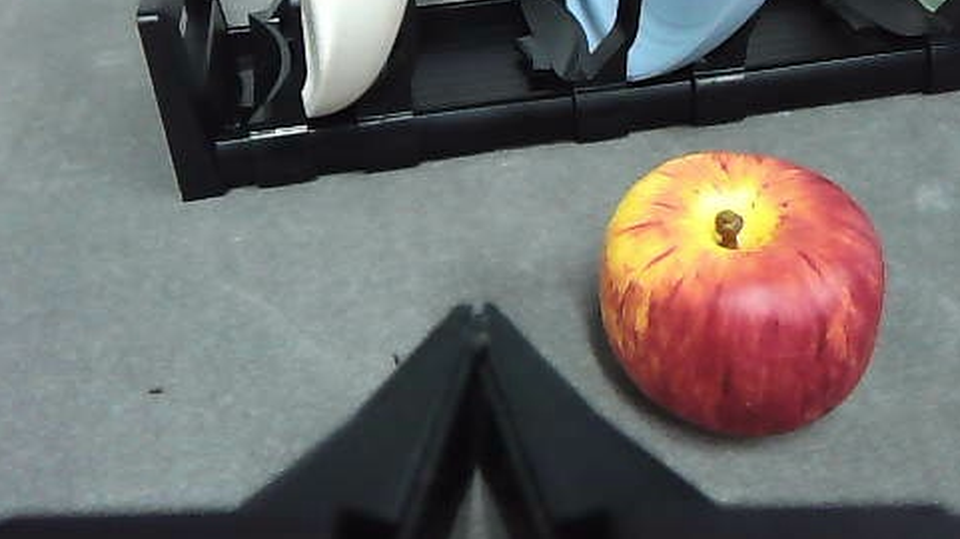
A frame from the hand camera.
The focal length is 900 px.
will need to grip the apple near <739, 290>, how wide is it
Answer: 7.0cm
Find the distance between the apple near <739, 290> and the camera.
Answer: 21.9cm
